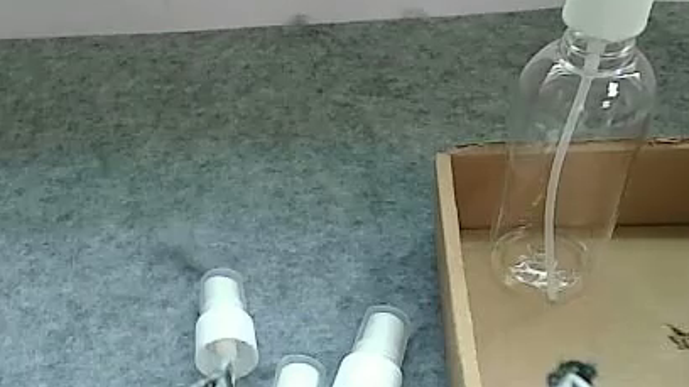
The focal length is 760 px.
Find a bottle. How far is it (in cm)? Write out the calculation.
Pixel: (586, 88)
Edge pixels: (527, 65), (654, 99)
Size in the image = √((654 − 527)² + (99 − 65)²) = 131 px
Actual size ≈ 3.9 cm
Distance from the camera = focal length × actual size ÷ size in the image = 760 × 3.9 ÷ 131 = 22.6 cm
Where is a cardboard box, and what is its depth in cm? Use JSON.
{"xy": [684, 315], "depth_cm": 27.5}
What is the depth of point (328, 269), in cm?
31.0
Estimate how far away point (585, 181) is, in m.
0.247
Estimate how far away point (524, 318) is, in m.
0.283
